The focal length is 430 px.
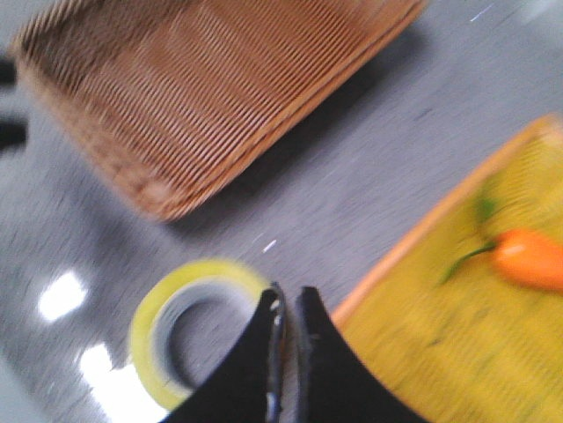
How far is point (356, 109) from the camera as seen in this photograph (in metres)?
0.460

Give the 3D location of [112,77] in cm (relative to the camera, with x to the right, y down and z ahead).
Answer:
(-17.8, -12.9, 44.7)

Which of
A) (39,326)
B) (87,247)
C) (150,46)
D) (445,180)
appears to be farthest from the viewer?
(150,46)

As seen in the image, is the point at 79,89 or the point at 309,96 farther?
the point at 79,89

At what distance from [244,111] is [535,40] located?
1.162ft

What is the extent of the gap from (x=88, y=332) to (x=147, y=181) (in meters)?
0.134

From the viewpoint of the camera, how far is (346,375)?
0.240ft

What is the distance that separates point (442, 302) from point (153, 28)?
40.1 cm

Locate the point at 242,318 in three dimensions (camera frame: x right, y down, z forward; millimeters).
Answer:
(-36, 99, 367)

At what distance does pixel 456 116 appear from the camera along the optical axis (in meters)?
0.462

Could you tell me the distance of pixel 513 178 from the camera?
1.260 feet

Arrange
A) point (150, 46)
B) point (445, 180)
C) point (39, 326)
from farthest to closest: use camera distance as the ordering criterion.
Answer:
point (150, 46) → point (445, 180) → point (39, 326)

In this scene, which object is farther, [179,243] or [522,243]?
[179,243]

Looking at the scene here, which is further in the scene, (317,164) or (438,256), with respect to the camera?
(317,164)

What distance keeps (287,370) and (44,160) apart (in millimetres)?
406

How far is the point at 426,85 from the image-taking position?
1.563 ft

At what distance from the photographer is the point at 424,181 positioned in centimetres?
42.7

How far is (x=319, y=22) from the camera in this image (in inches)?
19.08

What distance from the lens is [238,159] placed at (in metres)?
0.353

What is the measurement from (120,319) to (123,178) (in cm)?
11.9

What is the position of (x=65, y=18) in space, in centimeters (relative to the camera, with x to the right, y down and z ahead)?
(-20.5, -17.1, 40.7)

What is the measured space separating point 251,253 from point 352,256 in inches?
3.62

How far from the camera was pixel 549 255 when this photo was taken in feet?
1.143
